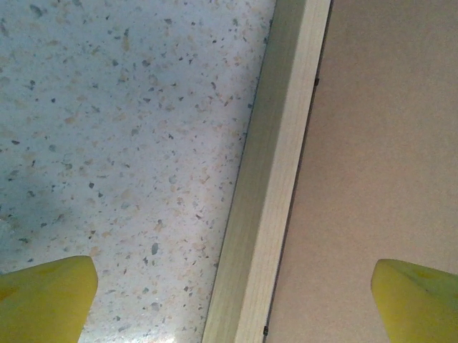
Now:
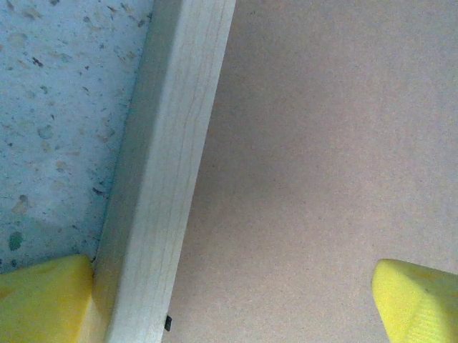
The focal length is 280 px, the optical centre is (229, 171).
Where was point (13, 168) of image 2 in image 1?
[157, 203]
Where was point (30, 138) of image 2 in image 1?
[167, 184]
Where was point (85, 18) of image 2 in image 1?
[197, 107]
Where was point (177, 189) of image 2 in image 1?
[254, 216]
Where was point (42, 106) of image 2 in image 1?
[173, 163]
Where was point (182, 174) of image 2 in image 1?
[257, 205]
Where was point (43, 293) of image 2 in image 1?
on the gripper
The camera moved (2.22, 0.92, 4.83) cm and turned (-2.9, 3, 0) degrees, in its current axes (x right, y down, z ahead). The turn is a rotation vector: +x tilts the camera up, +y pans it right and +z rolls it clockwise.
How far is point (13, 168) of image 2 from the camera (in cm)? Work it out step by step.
Same point in image 1: (157, 203)
Lens distortion: small
Corrected for the turn = (157, 203) rotated by (2.9, -3, 0) degrees = (142, 189)
Shift in x = 142 - 13 = 129 px
Pixels from centre = 142 - 229 = -87 px
Depth = (focal length · move right - pixels from centre · move ahead) / shift = (280 · 2.22 - (-87) · 4.83) / 129 = (621.6 - (-420.21)) / 129 = 1041.81 / 129 = 8.1 cm
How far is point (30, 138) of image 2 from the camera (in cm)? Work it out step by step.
Same point in image 1: (167, 184)
Lens distortion: small
Corrected for the turn = (167, 184) rotated by (2.9, -3, 0) degrees = (151, 170)
Shift in x = 151 - 30 = 121 px
Pixels from centre = 151 - 229 = -78 px
Depth = (focal length · move right - pixels from centre · move ahead) / shift = (280 · 2.22 - (-78) · 4.83) / 121 = (621.6 - (-376.74)) / 121 = 998.34 / 121 = 8.3 cm
